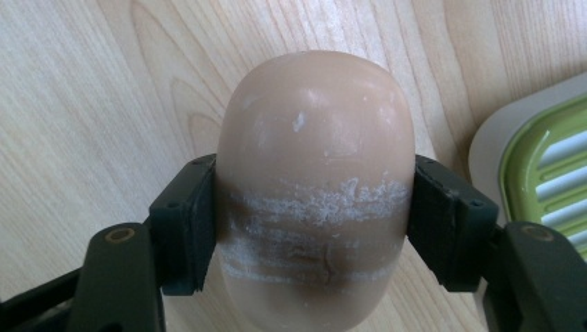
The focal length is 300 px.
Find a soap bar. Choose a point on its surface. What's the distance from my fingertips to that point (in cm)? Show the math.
Where the fingertips would meet: pixel (316, 183), depth ≈ 11.2 cm
Soap bar: pixel (312, 186), depth ≈ 7.0 cm
Forward = object depth - fingertip depth = 7.0 - 11.2 = -4.2 cm
Right of the fingertips ≈ -0.4 cm
Down from the fingertips ≈ -0.2 cm
Distance = √(forward² + right² + down²) = √((-4.2)² + (-0.4)² + (-0.2)²) = 4.2 cm
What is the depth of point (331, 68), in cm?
7.1
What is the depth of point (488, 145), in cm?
11.8
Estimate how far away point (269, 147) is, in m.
0.071
